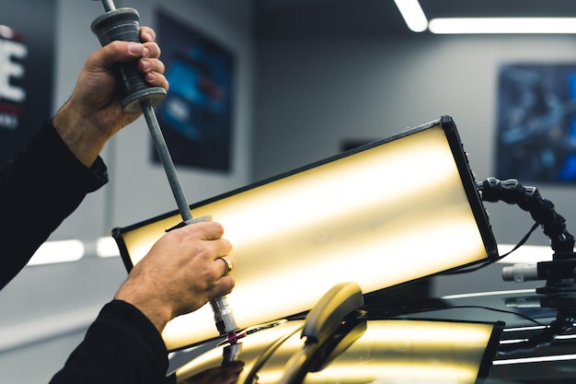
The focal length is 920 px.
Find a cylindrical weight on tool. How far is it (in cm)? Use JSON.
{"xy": [128, 71], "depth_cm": 124.2}
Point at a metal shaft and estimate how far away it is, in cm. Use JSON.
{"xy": [186, 215], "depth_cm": 118.2}
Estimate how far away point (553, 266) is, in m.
1.302
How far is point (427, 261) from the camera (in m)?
1.221
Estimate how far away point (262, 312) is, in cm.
126.6
